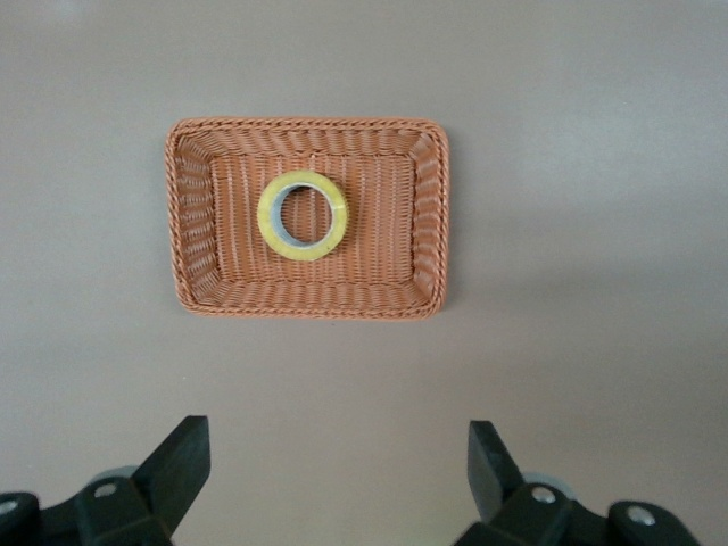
### Work out how far point (626, 362) is from point (661, 259). Report lengths in m. Format: JSON
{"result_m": 0.151}

### Let me know the depth of the basket seen at (307, 122). Report lengths in m. Format: JSON
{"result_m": 0.529}

### How far from the camera would you say the tape seen at (269, 216) is (m)? Format: JSON
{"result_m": 0.561}

### Compute the depth of point (263, 479) in camera coordinates. Report lengths in m. Format: JSON
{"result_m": 0.669}

